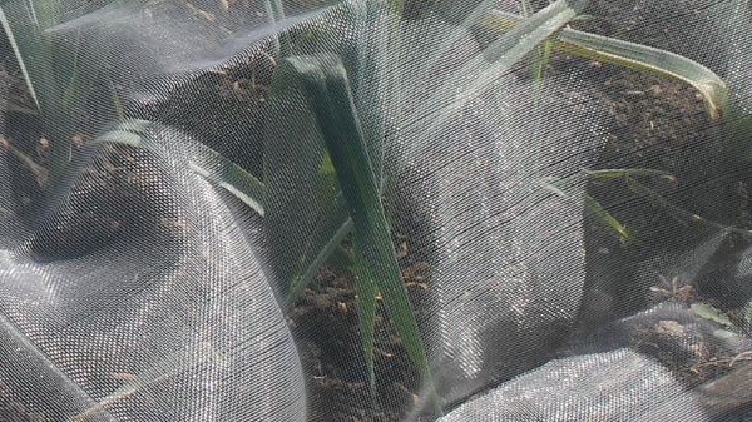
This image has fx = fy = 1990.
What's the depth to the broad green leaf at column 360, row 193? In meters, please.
1.366m
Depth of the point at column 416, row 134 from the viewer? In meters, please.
1.379m
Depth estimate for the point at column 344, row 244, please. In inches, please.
55.3in
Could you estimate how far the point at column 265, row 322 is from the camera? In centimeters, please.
136.9cm
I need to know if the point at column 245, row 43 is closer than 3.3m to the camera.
Yes
